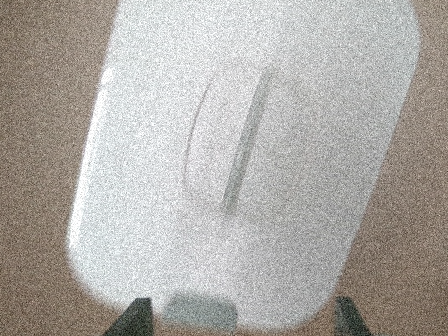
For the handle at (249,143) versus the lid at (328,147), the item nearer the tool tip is the handle.
